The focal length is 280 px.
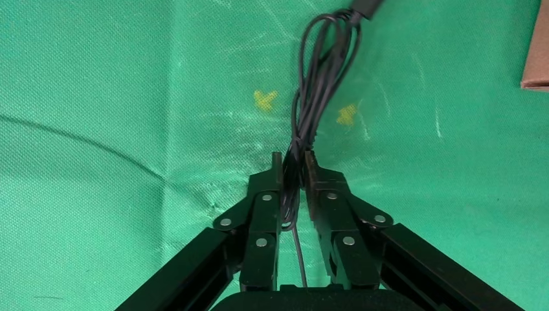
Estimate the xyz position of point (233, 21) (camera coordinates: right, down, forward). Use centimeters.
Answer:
(-2.5, -8.1, 16.6)

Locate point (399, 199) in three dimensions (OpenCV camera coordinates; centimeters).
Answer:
(9.1, 3.0, 20.9)

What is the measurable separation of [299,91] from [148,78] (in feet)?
0.296

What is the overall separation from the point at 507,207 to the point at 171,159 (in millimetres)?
263

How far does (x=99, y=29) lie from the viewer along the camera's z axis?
15.6cm

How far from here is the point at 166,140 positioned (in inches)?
6.85

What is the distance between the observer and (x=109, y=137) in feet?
0.552

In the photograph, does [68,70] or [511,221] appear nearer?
[68,70]

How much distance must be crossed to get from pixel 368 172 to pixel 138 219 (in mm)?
158

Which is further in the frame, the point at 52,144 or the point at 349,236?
the point at 52,144

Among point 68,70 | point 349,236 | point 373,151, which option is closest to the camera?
point 349,236

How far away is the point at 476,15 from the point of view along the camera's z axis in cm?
18.9

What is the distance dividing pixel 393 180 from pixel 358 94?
2.68 inches

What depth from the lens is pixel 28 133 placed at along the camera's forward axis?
16.0cm

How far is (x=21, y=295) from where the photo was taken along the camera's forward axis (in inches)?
7.03

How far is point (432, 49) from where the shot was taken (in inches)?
7.44

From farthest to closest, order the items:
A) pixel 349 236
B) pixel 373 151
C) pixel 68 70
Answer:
1. pixel 373 151
2. pixel 68 70
3. pixel 349 236

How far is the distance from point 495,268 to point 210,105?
272mm

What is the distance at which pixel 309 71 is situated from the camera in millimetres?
171

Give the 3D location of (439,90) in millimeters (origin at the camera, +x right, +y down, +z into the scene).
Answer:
(114, -48, 196)

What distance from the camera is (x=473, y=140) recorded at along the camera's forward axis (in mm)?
209

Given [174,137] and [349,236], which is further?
[174,137]

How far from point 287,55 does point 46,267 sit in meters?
0.202
